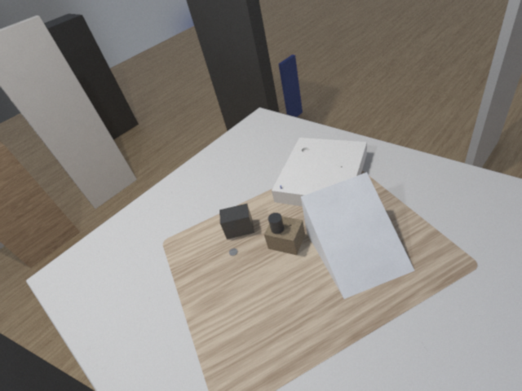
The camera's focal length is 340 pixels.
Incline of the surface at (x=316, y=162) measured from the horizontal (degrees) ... 0°
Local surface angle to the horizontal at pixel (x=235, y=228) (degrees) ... 90°
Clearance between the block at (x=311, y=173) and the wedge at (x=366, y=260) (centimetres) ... 0.9 cm
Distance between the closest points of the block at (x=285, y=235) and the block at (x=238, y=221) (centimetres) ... 4.4 cm
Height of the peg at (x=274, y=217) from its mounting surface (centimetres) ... 3.2 cm
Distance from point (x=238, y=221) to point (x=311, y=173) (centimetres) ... 20.4 cm
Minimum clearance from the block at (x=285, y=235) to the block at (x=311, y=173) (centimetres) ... 7.4 cm
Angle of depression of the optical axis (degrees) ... 42°
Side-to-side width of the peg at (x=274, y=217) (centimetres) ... 2.6 cm
